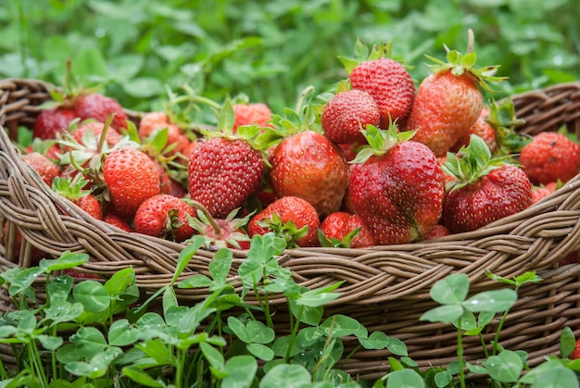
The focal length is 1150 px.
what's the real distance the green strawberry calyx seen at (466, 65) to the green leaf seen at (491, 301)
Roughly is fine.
~14cm
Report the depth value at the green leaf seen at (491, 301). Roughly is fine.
~45cm
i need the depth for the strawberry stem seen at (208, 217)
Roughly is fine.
~51cm
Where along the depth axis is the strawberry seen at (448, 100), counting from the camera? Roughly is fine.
~54cm
